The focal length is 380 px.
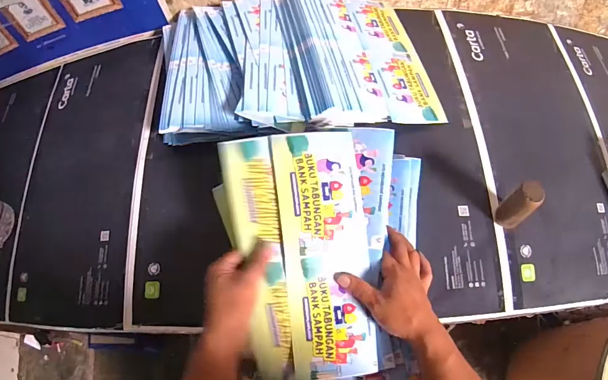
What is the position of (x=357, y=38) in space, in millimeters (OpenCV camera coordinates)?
(98, -272, 647)

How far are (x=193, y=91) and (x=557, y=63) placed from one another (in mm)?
731

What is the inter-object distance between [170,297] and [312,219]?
24.5 cm

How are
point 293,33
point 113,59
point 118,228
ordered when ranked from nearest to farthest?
point 118,228 < point 293,33 < point 113,59

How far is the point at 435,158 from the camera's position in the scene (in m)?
0.584

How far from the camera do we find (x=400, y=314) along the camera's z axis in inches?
16.15

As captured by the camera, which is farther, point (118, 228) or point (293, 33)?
point (293, 33)

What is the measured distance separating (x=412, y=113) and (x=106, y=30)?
2.203 ft

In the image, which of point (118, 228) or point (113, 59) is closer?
point (118, 228)

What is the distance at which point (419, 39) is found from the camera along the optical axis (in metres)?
0.681

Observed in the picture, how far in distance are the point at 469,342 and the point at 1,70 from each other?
1.650 metres

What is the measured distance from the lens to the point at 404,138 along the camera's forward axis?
1.970ft

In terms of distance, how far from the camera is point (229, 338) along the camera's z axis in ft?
1.335

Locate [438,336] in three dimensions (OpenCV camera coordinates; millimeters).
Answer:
(155, 160, 391)

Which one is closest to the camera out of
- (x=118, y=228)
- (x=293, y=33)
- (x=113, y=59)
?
(x=118, y=228)

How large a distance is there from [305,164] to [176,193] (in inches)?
9.20

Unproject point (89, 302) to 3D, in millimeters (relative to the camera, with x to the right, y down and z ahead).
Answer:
(-343, 170, 523)

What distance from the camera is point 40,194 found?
23.88 inches

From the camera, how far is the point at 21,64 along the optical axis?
751 millimetres

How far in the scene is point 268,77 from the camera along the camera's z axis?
59.8 cm

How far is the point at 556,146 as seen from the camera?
0.578 meters

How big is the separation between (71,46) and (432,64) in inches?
31.34
